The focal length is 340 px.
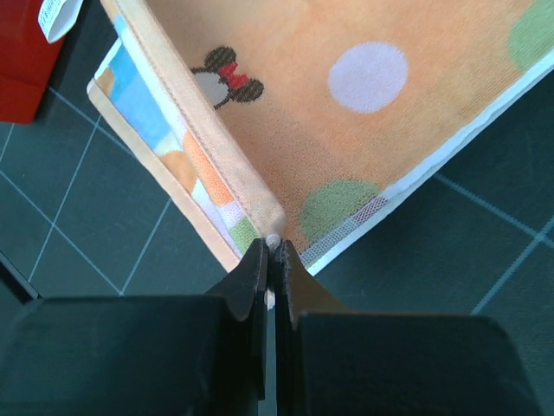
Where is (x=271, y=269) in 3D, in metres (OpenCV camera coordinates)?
(-0.002, 0.021, 0.113)

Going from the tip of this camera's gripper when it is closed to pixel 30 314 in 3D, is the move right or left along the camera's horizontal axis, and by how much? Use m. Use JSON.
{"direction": "left", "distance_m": 0.022}

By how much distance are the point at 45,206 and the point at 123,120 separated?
0.131 meters

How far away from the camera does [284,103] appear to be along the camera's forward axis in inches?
8.28

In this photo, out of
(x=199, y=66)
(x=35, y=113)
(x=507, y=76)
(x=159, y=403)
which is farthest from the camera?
(x=35, y=113)

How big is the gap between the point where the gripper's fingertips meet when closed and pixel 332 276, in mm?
86

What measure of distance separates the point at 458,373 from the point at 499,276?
0.189m

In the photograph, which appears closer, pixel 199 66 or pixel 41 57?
pixel 199 66

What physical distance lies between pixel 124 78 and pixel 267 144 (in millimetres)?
160

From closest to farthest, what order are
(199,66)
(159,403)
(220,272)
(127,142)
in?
(159,403)
(199,66)
(220,272)
(127,142)

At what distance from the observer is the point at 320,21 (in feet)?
0.690

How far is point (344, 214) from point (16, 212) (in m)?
0.348

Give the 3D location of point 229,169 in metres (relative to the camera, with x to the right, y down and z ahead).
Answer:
(-0.022, -0.017, 0.153)

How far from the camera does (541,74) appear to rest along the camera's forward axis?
0.167 m

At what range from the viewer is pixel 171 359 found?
0.031m

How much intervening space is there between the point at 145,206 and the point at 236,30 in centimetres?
15.3

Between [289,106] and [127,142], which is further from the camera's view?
[127,142]

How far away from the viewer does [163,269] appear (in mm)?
275

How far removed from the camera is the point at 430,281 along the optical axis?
0.199 meters

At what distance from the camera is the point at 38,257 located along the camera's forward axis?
335 millimetres

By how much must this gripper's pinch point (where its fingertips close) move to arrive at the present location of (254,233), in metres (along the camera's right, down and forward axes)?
(-0.008, -0.007, 0.001)

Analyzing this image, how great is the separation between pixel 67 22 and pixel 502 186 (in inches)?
11.41

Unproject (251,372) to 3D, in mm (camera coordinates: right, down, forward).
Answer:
(-5, 30, 62)

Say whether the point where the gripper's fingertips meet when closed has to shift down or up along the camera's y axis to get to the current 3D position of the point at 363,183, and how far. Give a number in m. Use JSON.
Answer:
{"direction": "up", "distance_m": 0.031}

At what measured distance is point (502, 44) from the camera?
0.572ft

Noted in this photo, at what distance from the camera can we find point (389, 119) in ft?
0.628

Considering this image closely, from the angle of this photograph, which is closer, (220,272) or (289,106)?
(289,106)
